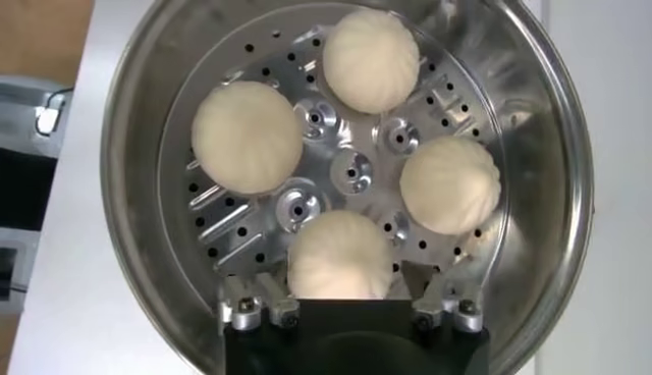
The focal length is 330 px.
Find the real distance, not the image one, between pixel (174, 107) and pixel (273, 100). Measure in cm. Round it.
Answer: approx. 7 centimetres
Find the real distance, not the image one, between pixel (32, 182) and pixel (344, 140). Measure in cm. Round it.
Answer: approx. 80 centimetres
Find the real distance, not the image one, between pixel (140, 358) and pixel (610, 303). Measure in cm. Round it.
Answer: approx. 58 centimetres
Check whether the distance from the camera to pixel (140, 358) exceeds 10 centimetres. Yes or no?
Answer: yes
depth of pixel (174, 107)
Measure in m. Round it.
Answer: approx. 0.23 metres
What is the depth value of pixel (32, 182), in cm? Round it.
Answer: approx. 72 centimetres
